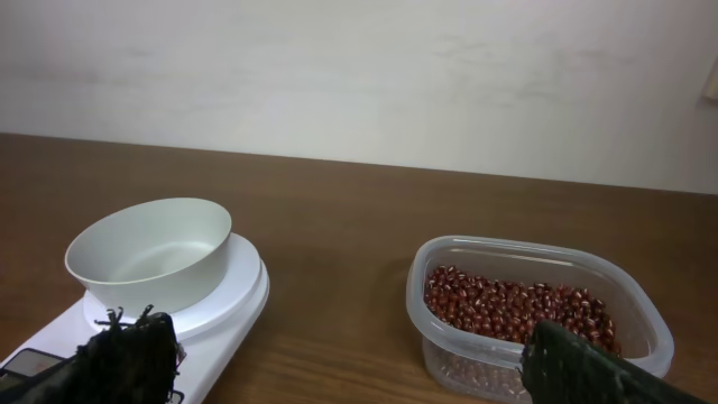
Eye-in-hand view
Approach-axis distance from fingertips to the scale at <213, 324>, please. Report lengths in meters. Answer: 0.141 meters.
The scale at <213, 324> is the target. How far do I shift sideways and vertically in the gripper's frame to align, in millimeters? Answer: 110 millimeters to the left, 130 millimeters down.
